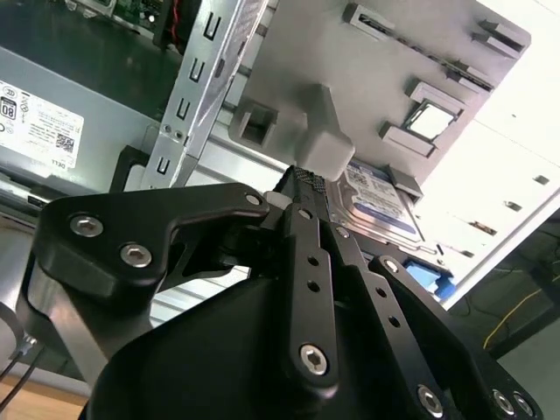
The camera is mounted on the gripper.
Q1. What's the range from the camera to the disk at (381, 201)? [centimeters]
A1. 30.1 cm

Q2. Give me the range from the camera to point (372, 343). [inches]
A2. 3.2 in

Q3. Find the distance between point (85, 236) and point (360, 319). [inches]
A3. 2.6 in

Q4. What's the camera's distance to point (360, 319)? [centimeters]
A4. 8.9 cm

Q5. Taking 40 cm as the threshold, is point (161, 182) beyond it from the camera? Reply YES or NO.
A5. NO

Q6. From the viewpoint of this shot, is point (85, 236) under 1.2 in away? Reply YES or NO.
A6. NO

